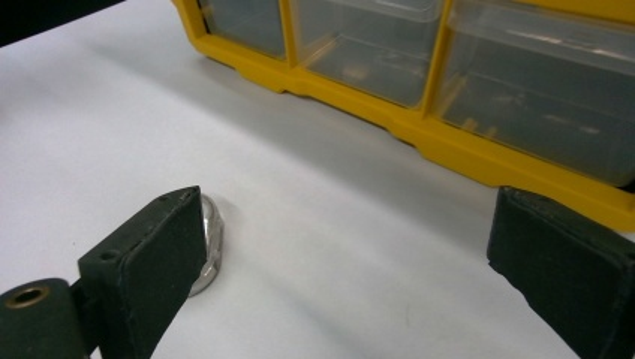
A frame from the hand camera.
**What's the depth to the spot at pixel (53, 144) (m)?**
I'd say 0.270 metres.

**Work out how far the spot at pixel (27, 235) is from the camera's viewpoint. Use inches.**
About 8.3 inches.

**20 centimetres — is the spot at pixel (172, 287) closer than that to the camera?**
yep

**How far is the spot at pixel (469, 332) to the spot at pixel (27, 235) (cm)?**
Estimated: 27.1 centimetres.

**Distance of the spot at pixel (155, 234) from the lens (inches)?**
Looks like 2.7 inches.

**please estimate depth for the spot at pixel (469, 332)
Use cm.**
Looks like 15.5 centimetres.

